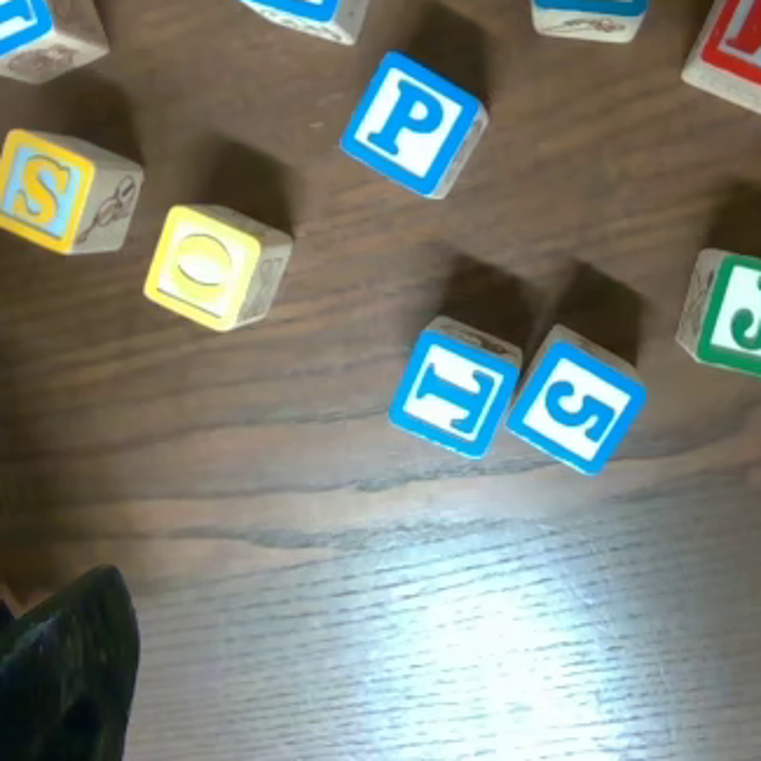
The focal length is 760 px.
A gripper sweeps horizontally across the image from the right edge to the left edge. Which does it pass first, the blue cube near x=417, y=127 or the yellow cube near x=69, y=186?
the blue cube
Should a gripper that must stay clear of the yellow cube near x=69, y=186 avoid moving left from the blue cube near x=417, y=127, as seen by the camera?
yes
